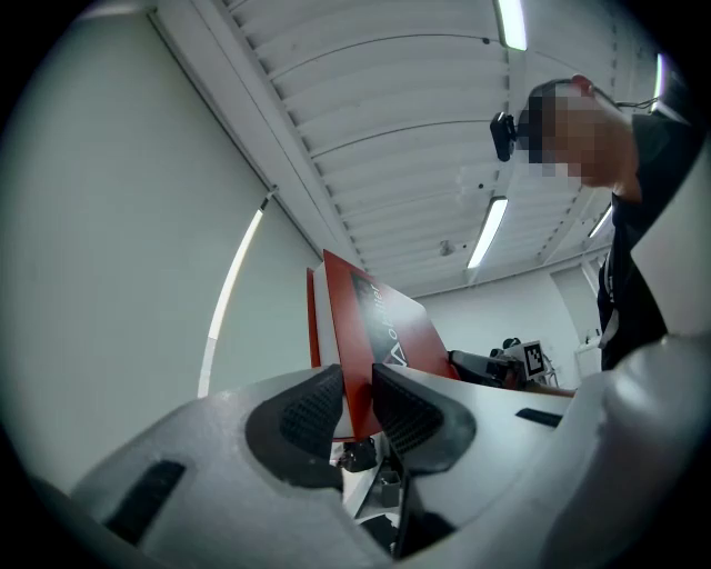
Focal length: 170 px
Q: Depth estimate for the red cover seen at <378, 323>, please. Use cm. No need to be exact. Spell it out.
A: Fourteen centimetres.
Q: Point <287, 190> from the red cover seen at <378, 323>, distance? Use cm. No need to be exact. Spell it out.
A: One hundred forty-one centimetres.
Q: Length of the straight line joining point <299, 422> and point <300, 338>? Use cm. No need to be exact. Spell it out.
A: One hundred sixteen centimetres.
